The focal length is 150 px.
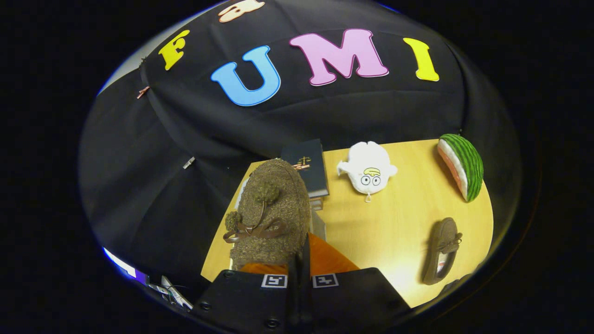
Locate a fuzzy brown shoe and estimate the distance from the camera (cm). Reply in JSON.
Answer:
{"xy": [271, 215], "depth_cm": 12.4}

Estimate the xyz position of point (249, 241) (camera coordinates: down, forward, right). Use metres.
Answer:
(0.064, 0.106, -0.042)

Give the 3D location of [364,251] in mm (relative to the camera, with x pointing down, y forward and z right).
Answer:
(251, 346, 178)

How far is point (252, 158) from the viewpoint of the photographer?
36.11 inches

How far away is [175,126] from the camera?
2.210ft

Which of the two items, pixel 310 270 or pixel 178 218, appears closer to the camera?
pixel 310 270

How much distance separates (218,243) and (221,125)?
2.288 ft

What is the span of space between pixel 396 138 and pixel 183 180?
131.0cm

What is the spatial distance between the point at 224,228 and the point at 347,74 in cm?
96.0

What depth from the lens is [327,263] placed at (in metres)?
0.084

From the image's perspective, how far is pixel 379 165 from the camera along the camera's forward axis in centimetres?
43.3

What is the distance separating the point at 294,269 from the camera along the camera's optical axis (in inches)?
3.19

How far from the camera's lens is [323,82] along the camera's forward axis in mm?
541

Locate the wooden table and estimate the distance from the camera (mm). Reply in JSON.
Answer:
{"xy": [394, 222], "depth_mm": 371}

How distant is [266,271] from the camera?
0.078 m

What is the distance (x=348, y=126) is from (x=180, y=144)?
40.95 inches

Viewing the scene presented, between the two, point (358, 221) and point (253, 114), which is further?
point (253, 114)

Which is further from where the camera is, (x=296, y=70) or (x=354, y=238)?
(x=296, y=70)

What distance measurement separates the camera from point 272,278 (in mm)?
63
